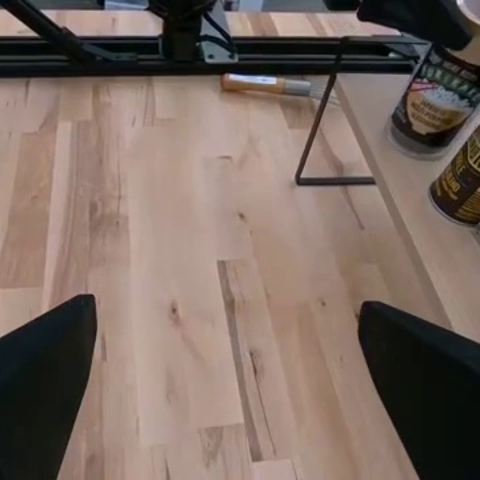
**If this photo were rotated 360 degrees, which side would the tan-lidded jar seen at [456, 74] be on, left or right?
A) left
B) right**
B)

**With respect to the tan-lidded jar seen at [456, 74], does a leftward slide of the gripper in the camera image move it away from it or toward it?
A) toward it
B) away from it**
B)

